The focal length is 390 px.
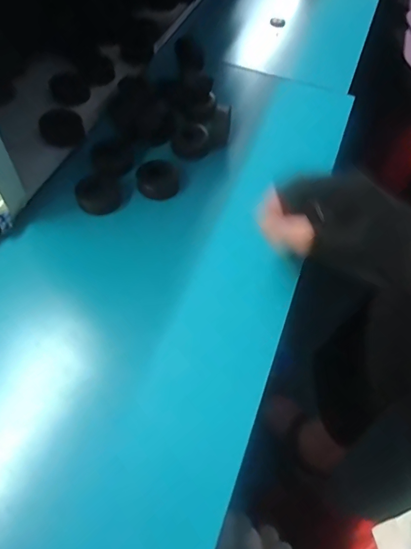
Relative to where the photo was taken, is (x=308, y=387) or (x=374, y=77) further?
(x=374, y=77)

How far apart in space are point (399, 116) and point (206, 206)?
707 mm

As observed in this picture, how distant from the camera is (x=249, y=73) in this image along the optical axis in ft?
1.480

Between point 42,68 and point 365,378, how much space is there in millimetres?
584

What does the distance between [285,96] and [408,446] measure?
499 mm

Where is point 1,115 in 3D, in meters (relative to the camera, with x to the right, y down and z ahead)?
(-0.192, -0.149, 0.363)

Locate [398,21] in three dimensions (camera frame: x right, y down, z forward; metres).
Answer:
(0.410, -0.538, 0.820)

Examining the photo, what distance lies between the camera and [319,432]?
22.67 inches

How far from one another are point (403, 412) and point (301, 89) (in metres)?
0.463

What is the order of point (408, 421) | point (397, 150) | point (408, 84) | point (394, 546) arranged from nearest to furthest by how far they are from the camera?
1. point (394, 546)
2. point (408, 421)
3. point (408, 84)
4. point (397, 150)

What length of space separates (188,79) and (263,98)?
8.7 centimetres

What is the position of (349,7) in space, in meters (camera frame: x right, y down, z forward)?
(0.329, -0.607, 0.878)

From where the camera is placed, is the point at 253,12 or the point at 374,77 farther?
the point at 253,12

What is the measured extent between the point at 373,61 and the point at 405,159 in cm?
25.1

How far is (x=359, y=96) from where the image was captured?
0.861 m

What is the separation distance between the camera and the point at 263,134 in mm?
419

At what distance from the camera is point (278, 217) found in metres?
0.274

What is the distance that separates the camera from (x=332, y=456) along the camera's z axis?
22.27 inches

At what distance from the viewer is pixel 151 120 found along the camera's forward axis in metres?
0.381

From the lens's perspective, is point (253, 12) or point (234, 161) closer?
point (234, 161)

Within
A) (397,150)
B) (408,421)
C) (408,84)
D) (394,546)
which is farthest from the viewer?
(397,150)

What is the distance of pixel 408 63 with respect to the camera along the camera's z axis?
80.2cm

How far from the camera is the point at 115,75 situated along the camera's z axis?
420mm
